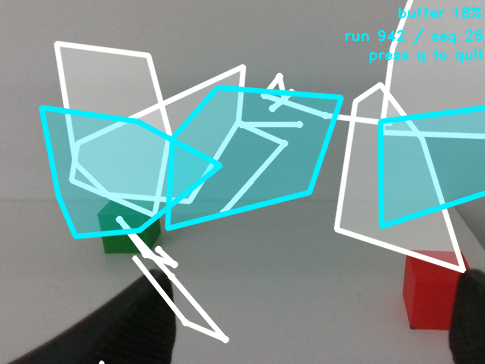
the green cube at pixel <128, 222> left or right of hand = Left
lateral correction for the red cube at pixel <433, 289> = Right
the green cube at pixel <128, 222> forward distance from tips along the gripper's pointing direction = 0.363 m
